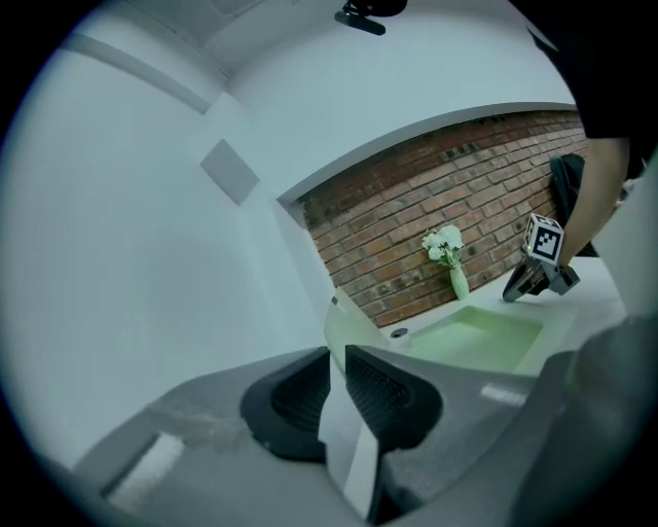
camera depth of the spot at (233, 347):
33.1 cm
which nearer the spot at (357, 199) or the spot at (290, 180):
the spot at (290, 180)
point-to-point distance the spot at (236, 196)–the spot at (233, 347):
55.0 cm
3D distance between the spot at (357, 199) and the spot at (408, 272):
36.7 cm
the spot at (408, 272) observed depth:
57.4 cm
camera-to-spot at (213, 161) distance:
42.3 cm
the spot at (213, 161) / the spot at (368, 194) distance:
62.2 cm
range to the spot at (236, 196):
53.9 cm
